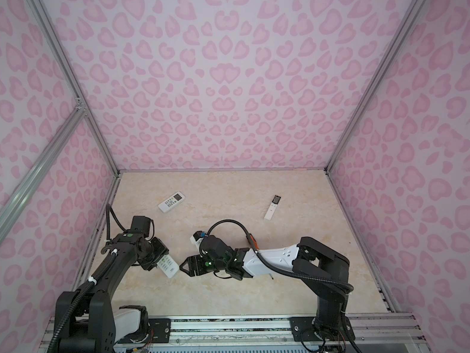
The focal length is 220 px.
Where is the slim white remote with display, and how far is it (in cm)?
(273, 205), 106.0 cm
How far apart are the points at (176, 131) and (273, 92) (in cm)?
47.0
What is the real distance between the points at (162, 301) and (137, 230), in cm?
31.0
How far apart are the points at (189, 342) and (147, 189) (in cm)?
70.1
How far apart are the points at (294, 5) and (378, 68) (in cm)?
41.6
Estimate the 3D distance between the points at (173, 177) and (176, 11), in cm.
70.4
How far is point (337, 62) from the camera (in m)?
0.858
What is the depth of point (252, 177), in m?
1.208
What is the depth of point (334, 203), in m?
1.099
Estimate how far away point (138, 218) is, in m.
0.708
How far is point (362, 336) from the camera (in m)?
0.736
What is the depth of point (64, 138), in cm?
79.1
